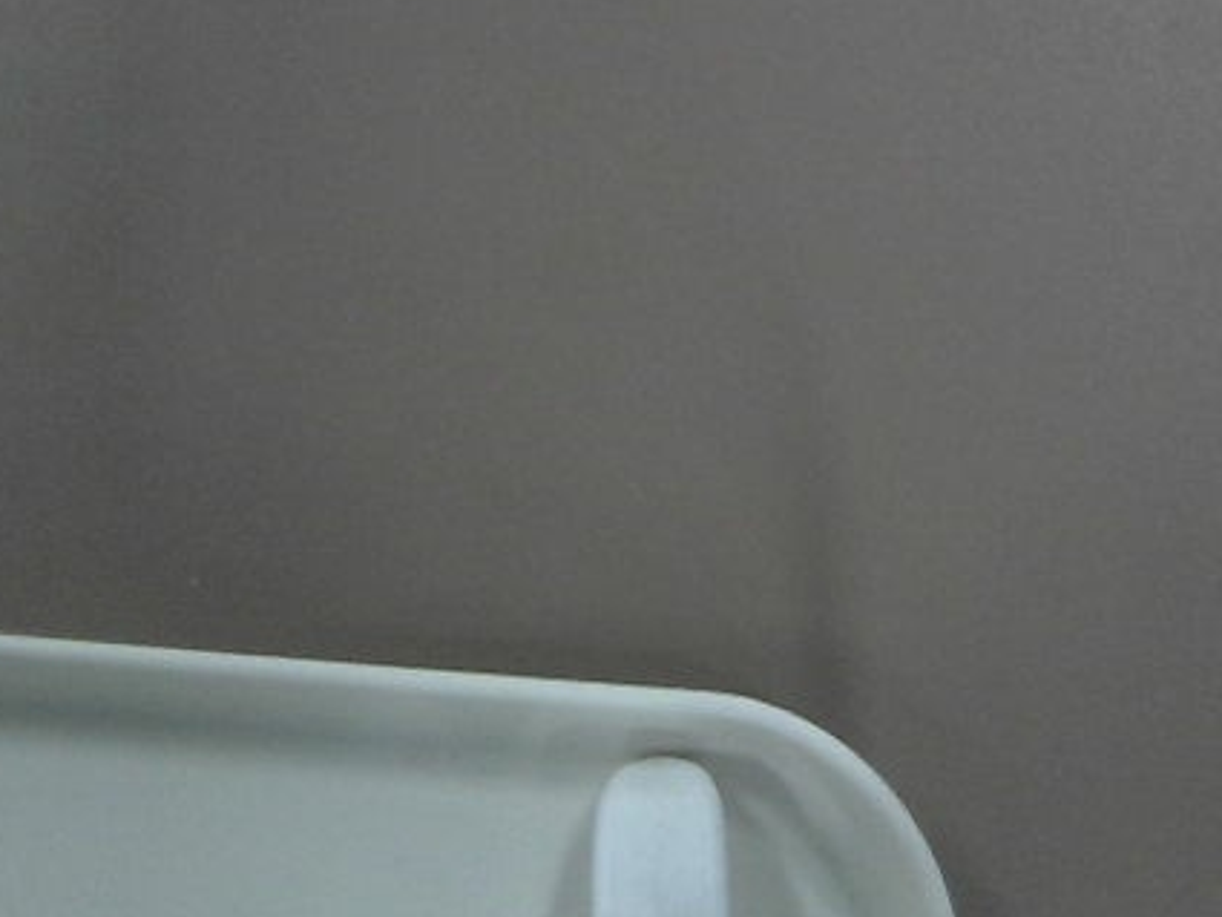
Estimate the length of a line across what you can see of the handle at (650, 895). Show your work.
Actual size ≈ 1.8 cm
Edge pixels: (593, 895), (728, 895)
Size in pixels = 728 - 593 = 135 px
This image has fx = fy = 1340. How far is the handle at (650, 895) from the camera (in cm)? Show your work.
Distance from the camera = focal length × actual size / size in pixels = 1340 × 1.8 / 135 = 17.9 cm
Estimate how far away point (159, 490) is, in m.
0.202
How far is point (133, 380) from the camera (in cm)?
20.7
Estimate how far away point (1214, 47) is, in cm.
23.9
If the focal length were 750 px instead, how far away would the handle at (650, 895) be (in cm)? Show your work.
Distance from the camera = focal length × actual size / size in pixels = 750 × 1.8 / 135 = 10.0 cm
